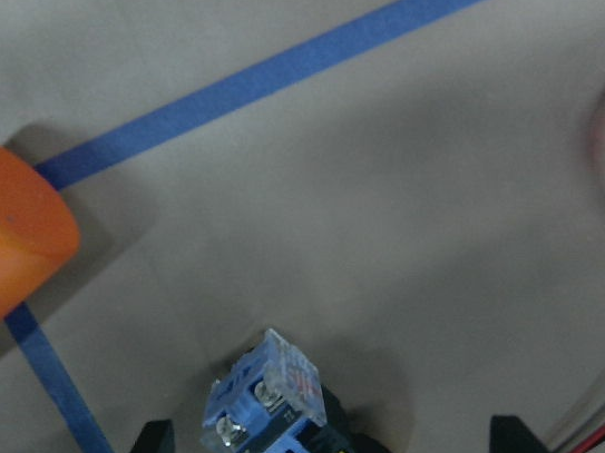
The camera sees the surface at (236, 395) at a depth of 0.15 meters.
The camera sees the surface at (255, 368) at a depth of 0.16 meters.
The camera sees the surface at (90, 159) at a depth of 0.16 meters.
The camera sees the surface at (148, 318) at a depth of 0.17 meters.
The camera sees the surface at (352, 185) at a depth of 0.17 meters.
The camera sees the surface at (87, 137) at a depth of 0.16 meters.
